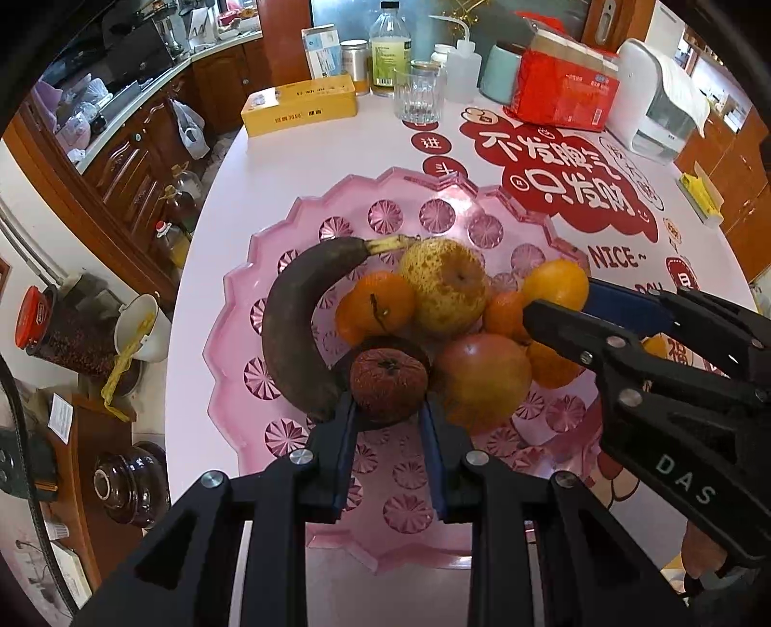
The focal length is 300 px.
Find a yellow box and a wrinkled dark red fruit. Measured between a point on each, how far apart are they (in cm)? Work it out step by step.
Yellow box: at (290, 105), depth ≈ 34.3 cm
Wrinkled dark red fruit: at (389, 382), depth ≈ 11.0 cm
Offset in the image plane ≈ 38.7 cm
Depth offset = 34.3 - 11.0 = 23.3 cm
Total distance = √(offset in the image plane² + depth offset²) = √(38.7² + 23.3²) = 45.2 cm
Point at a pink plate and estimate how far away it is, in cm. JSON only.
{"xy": [389, 525], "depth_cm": 13.8}
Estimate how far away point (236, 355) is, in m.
0.174
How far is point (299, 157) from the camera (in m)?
0.338
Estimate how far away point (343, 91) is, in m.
0.344
